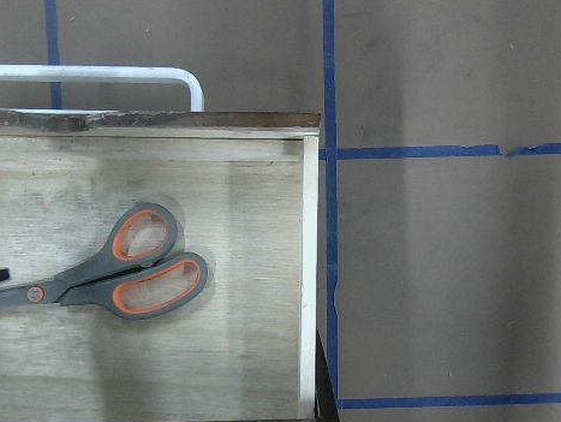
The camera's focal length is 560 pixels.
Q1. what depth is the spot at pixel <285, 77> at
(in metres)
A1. about 0.496 m

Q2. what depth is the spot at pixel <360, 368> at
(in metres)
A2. about 0.518 m

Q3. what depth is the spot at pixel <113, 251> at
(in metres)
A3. about 0.392 m

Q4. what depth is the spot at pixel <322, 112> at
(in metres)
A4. about 0.498 m

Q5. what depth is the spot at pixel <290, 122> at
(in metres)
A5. about 0.336 m

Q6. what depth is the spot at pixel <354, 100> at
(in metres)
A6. about 0.498 m

